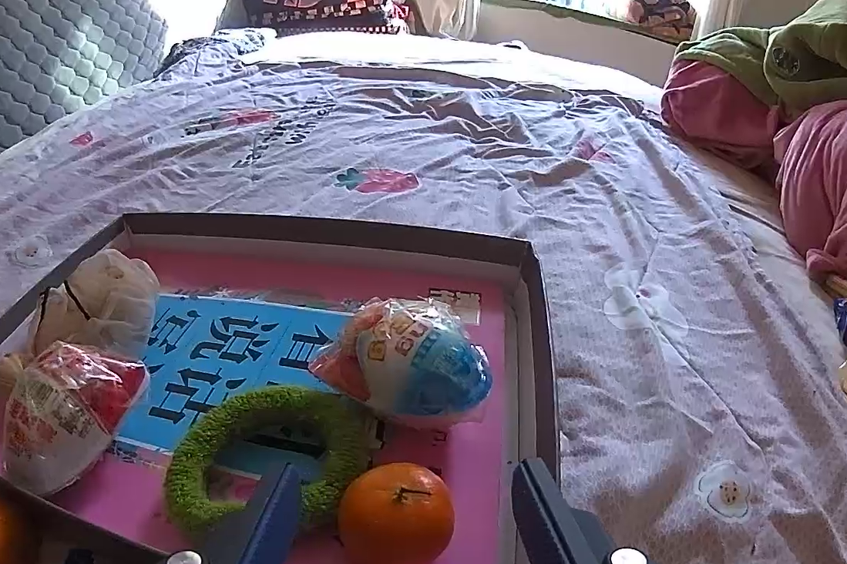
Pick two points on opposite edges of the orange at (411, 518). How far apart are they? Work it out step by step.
Physical span ~ 3.7 cm
Opposite edges: (337, 518), (454, 518)
Apparent span = 454 - 337 = 117 px
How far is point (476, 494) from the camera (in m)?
0.173
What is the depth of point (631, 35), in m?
2.072
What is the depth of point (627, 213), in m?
0.391
